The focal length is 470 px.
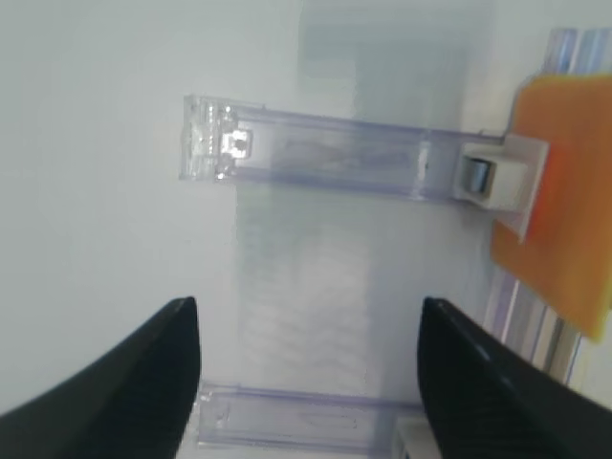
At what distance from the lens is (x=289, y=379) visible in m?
0.26

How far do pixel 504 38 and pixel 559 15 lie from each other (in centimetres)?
2.7

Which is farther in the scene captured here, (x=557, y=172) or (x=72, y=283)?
(x=72, y=283)

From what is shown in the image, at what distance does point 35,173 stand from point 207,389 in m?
0.15

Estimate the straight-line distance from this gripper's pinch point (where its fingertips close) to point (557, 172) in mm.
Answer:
114

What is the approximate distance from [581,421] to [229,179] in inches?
7.60

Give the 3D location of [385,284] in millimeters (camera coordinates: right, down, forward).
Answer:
(42, 41, 252)

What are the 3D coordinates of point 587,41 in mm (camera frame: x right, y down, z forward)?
(133, -79, 224)

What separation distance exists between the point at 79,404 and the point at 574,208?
0.16 metres

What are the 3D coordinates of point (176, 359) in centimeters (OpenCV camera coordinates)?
(-2.8, 3.2, 10.0)

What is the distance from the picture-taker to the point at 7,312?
9.91 inches

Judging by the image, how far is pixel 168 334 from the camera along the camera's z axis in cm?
9.6

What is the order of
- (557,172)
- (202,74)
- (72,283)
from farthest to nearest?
(72,283) > (202,74) > (557,172)

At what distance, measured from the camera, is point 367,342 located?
25.9 cm

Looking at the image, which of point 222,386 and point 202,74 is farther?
point 222,386

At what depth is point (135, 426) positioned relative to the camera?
79 millimetres

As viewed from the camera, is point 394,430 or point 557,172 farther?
point 394,430

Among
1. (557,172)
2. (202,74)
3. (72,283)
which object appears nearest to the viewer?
(557,172)

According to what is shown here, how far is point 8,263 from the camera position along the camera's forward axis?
0.25 metres

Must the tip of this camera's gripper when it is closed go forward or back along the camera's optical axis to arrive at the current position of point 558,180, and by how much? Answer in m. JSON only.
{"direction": "forward", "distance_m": 0.052}

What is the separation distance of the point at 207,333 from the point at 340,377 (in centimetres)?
7.9

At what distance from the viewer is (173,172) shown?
23.6 cm

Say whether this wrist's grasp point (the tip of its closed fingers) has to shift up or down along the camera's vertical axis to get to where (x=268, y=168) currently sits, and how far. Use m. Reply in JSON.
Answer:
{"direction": "up", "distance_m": 0.048}

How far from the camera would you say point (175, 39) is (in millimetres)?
221

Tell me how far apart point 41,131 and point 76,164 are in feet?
0.07

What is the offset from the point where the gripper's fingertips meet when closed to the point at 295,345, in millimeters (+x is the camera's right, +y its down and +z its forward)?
(-7, 48, 138)

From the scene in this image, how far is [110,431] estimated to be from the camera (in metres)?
0.07
